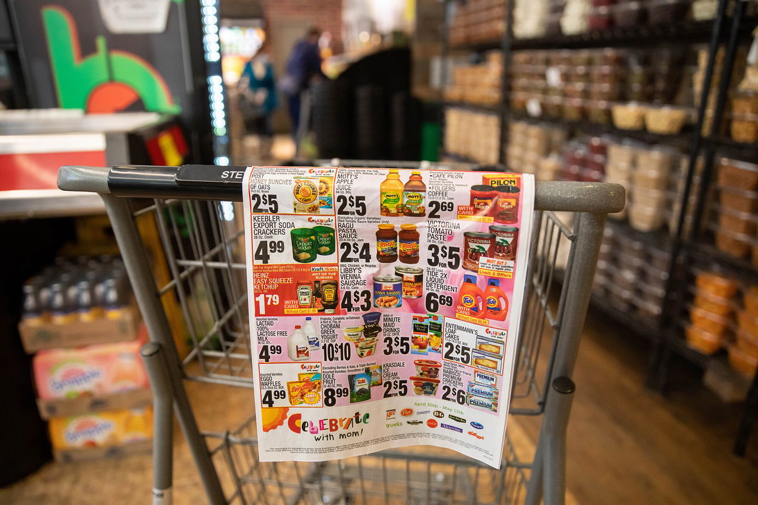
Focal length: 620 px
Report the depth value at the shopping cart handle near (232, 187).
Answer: 71 cm
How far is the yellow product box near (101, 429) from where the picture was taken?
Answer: 135 cm
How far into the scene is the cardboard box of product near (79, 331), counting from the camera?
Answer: 129 cm
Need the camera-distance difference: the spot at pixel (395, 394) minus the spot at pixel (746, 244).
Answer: -59 cm
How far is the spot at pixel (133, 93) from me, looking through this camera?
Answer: 163 cm
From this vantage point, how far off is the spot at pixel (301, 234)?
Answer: 72 cm
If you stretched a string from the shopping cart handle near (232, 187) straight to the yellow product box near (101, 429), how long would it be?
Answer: 90 cm
